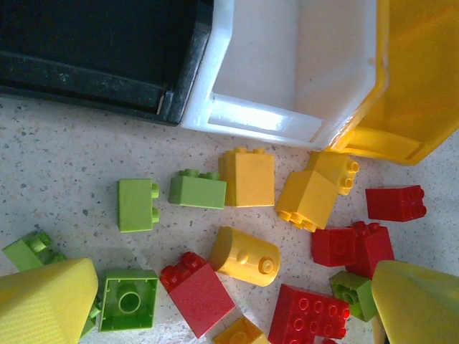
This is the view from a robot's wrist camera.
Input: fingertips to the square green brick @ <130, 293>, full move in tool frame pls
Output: left: 0.064 m, down: 0.074 m, forward: 0.051 m
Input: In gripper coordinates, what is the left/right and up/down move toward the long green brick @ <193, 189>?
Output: left: 0.026 m, down: 0.020 m
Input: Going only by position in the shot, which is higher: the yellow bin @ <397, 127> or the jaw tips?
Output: the yellow bin @ <397, 127>
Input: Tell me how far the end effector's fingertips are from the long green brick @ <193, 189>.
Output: 0.095 m
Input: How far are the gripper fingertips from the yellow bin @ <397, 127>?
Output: 0.280 m
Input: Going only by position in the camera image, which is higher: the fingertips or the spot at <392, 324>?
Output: the fingertips
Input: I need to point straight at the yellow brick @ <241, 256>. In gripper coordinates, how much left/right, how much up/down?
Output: right: 0.006 m, down: 0.068 m
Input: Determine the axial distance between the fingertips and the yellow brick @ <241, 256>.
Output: 0.079 m
